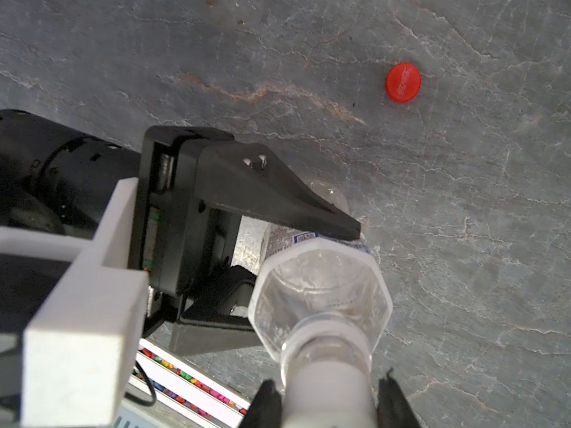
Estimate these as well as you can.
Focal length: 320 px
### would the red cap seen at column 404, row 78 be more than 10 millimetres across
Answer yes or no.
yes

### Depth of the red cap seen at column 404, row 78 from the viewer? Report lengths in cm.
26 centimetres.

